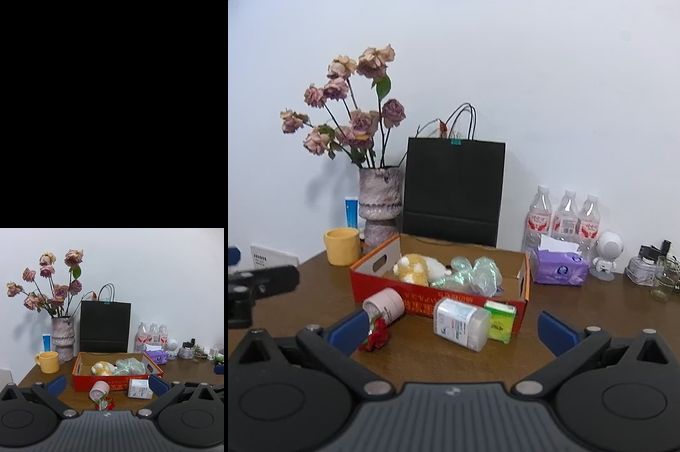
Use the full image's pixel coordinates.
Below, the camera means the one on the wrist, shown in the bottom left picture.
[request] So which is further, the black paper bag seen at [104, 326] or the crumpled iridescent bag seen at [130, 366]?
A) the black paper bag
B) the crumpled iridescent bag
[reply] A
[request] Which is more close to camera, the red cardboard box seen at [83, 383] or the yellow mug seen at [48, 361]?
A) the yellow mug
B) the red cardboard box
[reply] B
[request] I'd like to know the distance between the purple tissue pack seen at [156, 356] and the red rose ornament seen at [106, 405].
A) 45.4 centimetres
B) 23.4 centimetres
[reply] A
[request] distance from camera to the yellow plush toy seen at [101, 369]?
A) 72.9 centimetres
B) 46.9 centimetres
[reply] B
[request] I'm trying to figure out if the pink cylinder seen at [99, 391] or the red rose ornament seen at [106, 405] is closer to the camera. Which?
A) the pink cylinder
B) the red rose ornament
[reply] B
[request] Depth to the purple tissue pack seen at [156, 356], please.
A) 68.0 centimetres
B) 126.5 centimetres
C) 235.3 centimetres
D) 36.6 centimetres
[reply] A
[request] What depth would a depth sensor at the camera report for the point at [118, 301]?
A) 133.3 centimetres
B) 75.1 centimetres
[reply] B
